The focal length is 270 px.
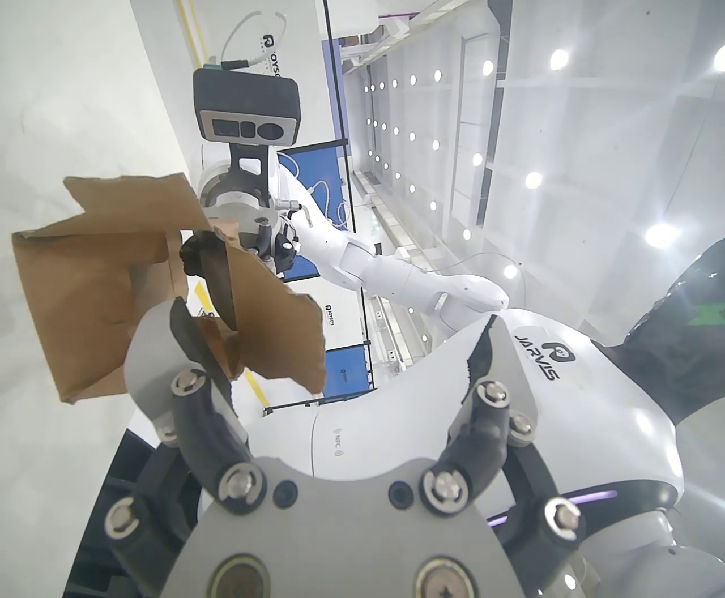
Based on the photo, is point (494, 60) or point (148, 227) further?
point (494, 60)

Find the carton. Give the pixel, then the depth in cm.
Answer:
[73,295], 11.4 cm

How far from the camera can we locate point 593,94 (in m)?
2.917

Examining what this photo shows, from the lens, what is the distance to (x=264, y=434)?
427 millimetres

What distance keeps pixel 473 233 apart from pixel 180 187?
6.053 meters

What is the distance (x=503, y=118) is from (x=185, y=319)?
557.4 cm

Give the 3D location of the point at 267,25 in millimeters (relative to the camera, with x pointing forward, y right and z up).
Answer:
(2059, -642, 2272)

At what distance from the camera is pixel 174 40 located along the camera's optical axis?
6.303 ft

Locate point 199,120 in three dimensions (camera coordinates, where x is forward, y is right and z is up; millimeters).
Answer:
(167, -94, 118)

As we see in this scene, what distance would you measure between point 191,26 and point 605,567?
3448mm

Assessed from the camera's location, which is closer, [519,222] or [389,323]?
[519,222]

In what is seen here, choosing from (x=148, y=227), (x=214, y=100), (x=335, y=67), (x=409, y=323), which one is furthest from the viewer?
(x=409, y=323)

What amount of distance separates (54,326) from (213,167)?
9.04 inches

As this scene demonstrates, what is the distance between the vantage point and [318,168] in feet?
9.149

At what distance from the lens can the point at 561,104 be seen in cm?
328.9

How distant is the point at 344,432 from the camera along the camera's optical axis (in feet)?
1.275

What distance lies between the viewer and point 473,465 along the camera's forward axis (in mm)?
59

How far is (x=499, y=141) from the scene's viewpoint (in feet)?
14.040
